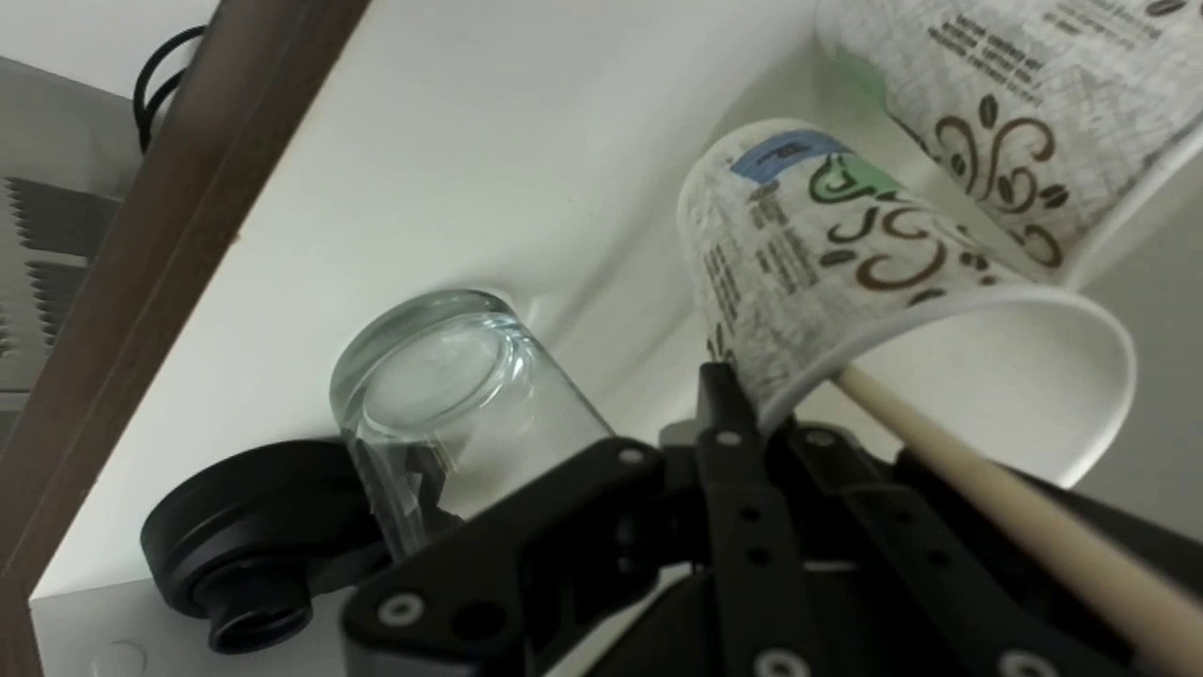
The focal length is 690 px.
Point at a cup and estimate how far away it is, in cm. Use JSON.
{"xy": [465, 415], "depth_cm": 25.7}
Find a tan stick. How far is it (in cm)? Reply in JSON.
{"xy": [1150, 612], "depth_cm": 9.0}
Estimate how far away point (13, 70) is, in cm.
64.9
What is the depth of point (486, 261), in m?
0.221
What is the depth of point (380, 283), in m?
0.201
